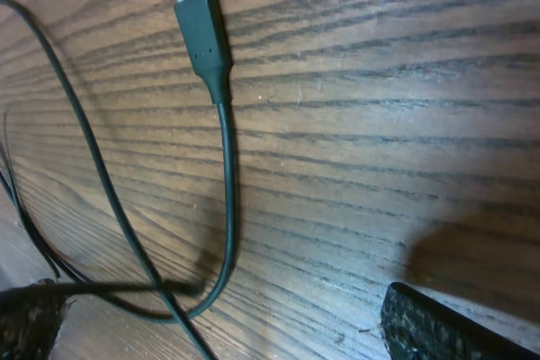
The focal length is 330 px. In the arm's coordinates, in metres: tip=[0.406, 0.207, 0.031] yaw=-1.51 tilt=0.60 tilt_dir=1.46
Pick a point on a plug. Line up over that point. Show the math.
Plug: pixel (200, 19)
Spot straight below the gripper: (283, 242)
Error right in the picture ≈ -0.032 m
Error up in the picture ≈ 0.079 m
Picture right, in the arm's axes = (cos(yaw), sin(yaw)) = (cos(-1.51), sin(-1.51)) = (0.061, -0.998)
Picture up, in the arm's axes = (-sin(yaw), cos(yaw)) = (0.998, 0.061)
Move = error right · picture right + error up · picture up = -0.032 · (0.061, -0.998) + 0.079 · (0.998, 0.061) = (0.077, 0.037) m
Target = tip + move = (0.406, 0.207) + (0.077, 0.037) = (0.483, 0.244) m
Length of the move = √(0.077² + 0.037²) = 0.085 m
Lined up already (within 0.02 m)? 0.085 ≥ 0.02, so no
